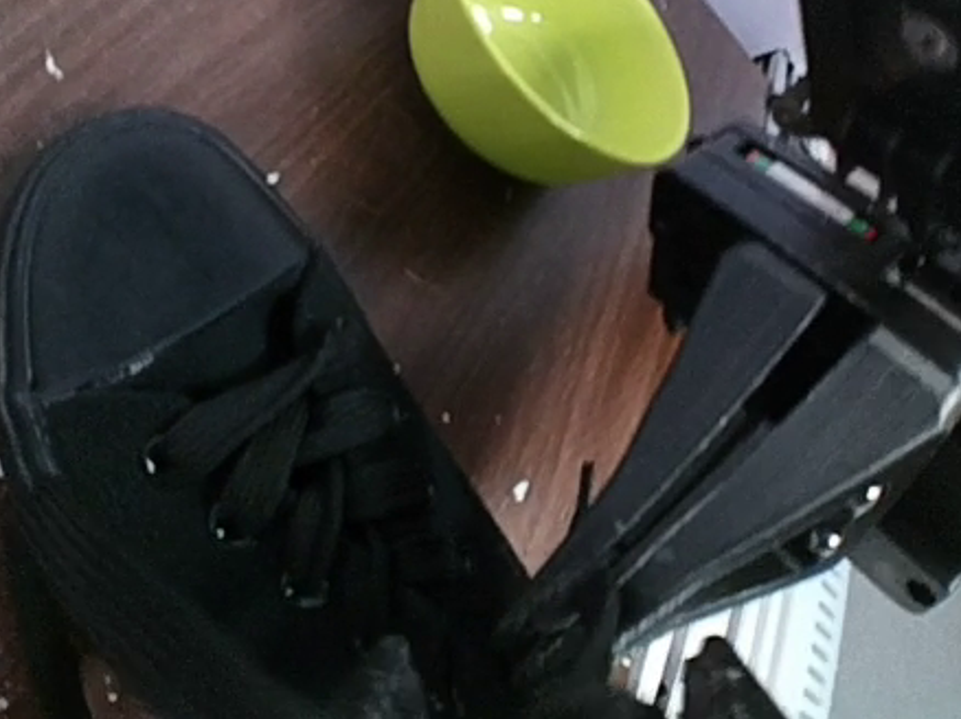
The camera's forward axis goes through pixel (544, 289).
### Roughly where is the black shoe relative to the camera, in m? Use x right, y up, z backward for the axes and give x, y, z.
(-0.051, -0.040, -0.118)

